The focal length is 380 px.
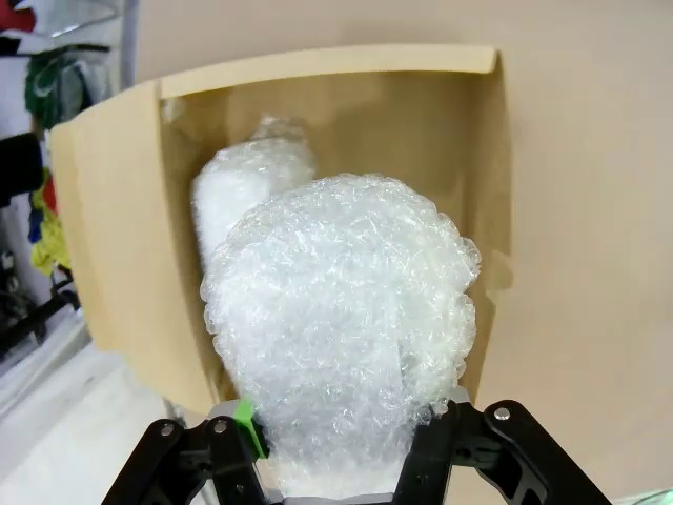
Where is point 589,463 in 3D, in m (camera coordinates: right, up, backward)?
(0.291, -0.239, -0.333)

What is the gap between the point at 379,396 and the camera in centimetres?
9.9

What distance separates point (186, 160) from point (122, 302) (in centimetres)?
14.7

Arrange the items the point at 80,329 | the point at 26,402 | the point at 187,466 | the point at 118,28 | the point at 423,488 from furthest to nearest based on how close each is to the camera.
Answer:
the point at 80,329
the point at 118,28
the point at 26,402
the point at 187,466
the point at 423,488

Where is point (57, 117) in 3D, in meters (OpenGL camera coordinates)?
(-1.038, 0.520, -1.065)

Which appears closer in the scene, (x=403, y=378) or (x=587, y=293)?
(x=403, y=378)

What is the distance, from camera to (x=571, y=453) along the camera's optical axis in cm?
33.1

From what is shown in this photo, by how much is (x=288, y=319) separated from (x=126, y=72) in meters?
1.486

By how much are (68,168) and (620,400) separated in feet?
1.923

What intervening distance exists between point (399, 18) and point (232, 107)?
0.454 ft

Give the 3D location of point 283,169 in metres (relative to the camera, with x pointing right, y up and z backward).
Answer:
(-0.032, 0.050, -0.210)

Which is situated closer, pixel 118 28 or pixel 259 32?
pixel 259 32

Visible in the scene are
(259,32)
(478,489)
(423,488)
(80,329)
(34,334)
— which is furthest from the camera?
(34,334)

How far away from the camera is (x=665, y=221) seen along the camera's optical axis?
231 millimetres

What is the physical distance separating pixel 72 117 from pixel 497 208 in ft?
4.766

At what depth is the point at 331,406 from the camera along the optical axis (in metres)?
0.102

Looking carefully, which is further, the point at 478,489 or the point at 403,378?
the point at 478,489

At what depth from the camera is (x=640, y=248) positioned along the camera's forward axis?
245 millimetres

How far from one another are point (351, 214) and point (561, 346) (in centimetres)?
28.1

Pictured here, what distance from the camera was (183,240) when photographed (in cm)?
22.5

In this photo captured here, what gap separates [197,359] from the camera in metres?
0.252

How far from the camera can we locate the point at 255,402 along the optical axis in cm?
10.9

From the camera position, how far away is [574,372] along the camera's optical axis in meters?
0.296
